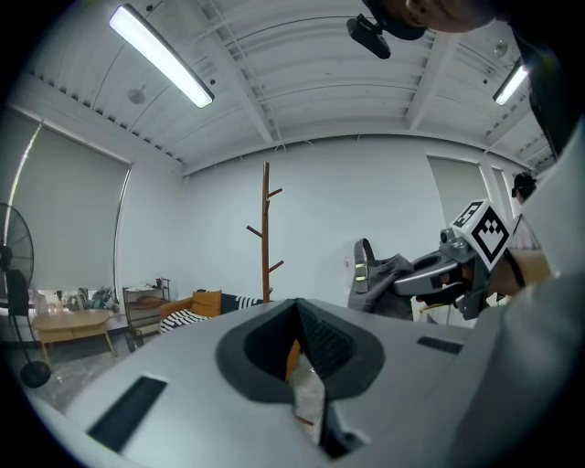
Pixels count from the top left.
How much distance separates the camera from the cap at pixel x=383, y=281 (m)? No need to be exact. approx. 0.2 metres
How much distance separates the camera from the surface at x=309, y=248 (m)? No need to be exact. approx. 1.6 metres
How much distance separates the camera from the rack at pixel x=266, y=232 (m)? No need to be exact. approx. 0.7 metres
How much distance separates the camera from the surface at x=239, y=267 (m)? No need to be exact. approx. 1.8 metres
